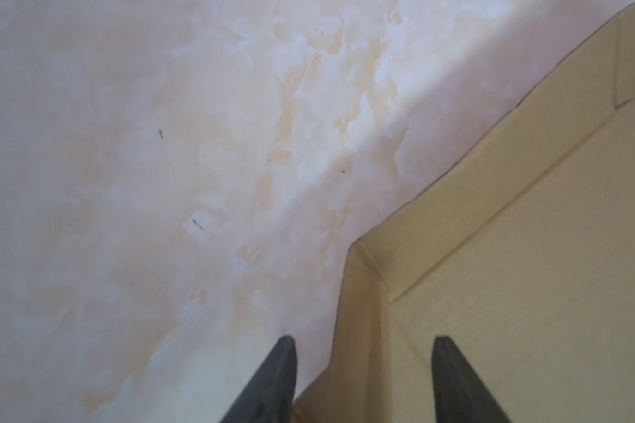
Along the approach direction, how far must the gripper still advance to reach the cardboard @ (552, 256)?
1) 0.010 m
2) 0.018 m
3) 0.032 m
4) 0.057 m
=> 4) 0.057 m
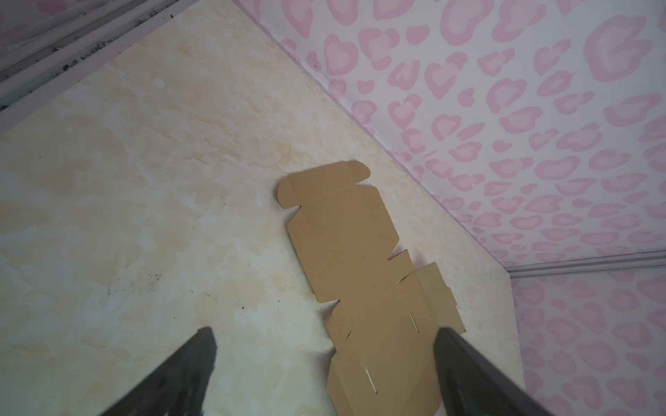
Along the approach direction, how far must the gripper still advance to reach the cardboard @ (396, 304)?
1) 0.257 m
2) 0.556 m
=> 1) 0.257 m
